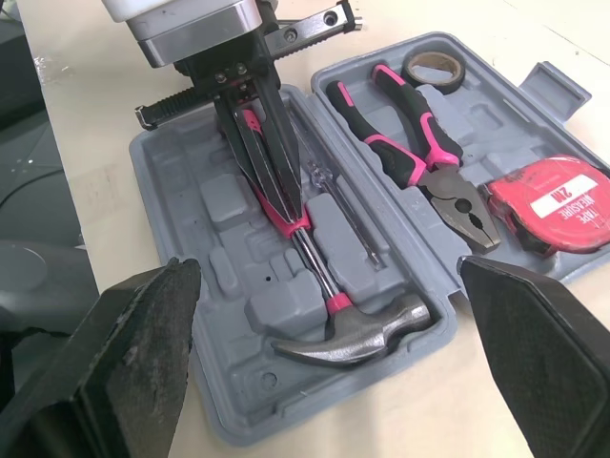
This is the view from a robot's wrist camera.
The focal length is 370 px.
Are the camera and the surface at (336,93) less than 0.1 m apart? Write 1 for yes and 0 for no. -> 0
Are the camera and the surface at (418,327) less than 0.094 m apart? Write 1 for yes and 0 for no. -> 0
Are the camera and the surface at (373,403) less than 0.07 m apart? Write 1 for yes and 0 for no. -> 0
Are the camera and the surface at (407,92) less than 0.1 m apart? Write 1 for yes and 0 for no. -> 0
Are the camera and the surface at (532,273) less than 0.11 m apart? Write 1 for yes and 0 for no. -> 1
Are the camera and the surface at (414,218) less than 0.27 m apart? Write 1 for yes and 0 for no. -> 1
